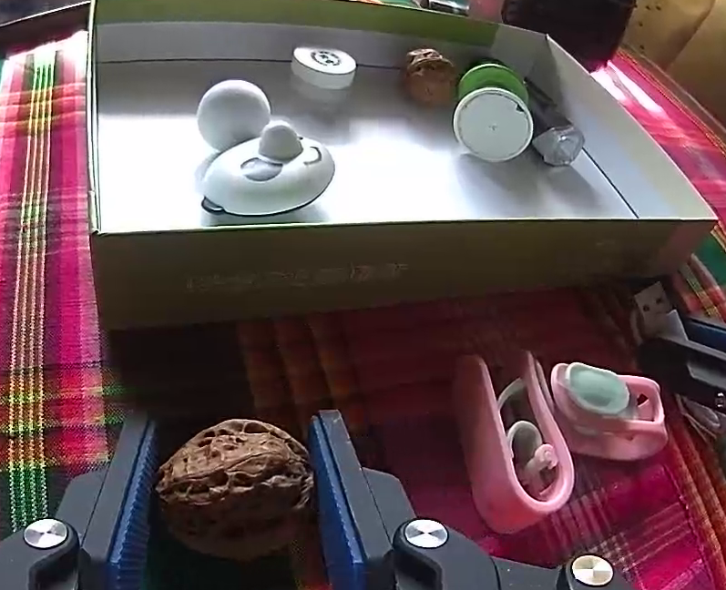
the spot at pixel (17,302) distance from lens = 131 mm
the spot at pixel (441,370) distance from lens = 160 mm
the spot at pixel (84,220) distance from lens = 155 mm
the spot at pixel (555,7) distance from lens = 311 mm
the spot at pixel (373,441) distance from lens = 139 mm
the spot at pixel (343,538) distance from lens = 82 mm
